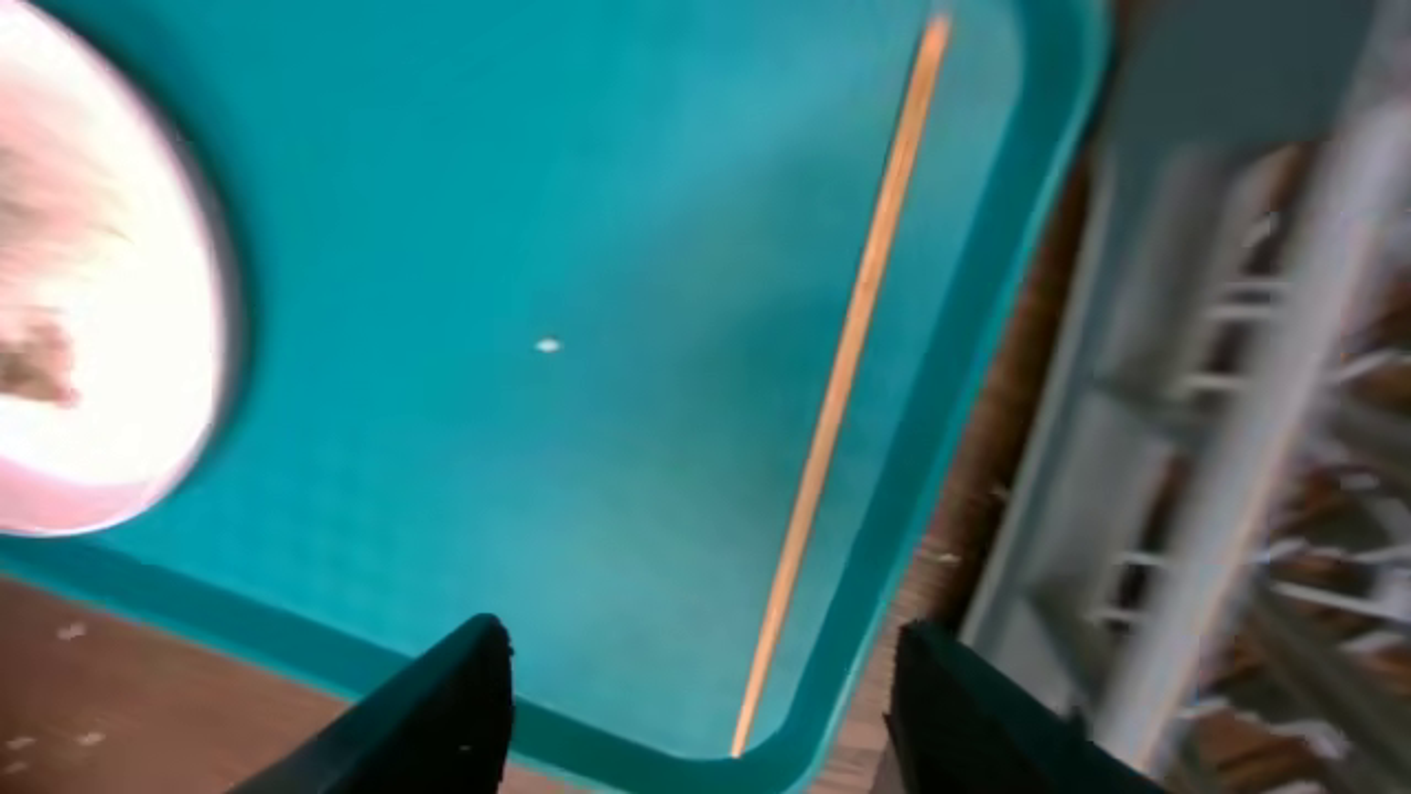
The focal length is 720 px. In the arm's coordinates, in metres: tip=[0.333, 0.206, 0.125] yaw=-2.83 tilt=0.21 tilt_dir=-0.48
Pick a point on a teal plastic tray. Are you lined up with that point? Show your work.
Teal plastic tray: at (516, 175)
Spot straight below the gripper: (764, 391)
Error right in the image ~ -0.076 m
Error up in the image ~ 0.063 m
Image right, in the arm's axes = (cos(yaw), sin(yaw)) = (cos(-2.83), sin(-2.83)) = (-0.952, -0.307)
Image up, in the arm's axes = (-sin(yaw), cos(yaw)) = (0.307, -0.952)
Move = error right * image right + error up * image up = -0.076 * (-0.952, -0.307) + 0.063 * (0.307, -0.952) = (0.092, -0.037) m
Goal = tip + move = (0.333, 0.206) + (0.092, -0.037) = (0.425, 0.169) m
Length of the move = sqrt(0.092**2 + (-0.037)**2) = 0.099 m
Lined up (within 0.02 m)? 0.099 >= 0.02, so no
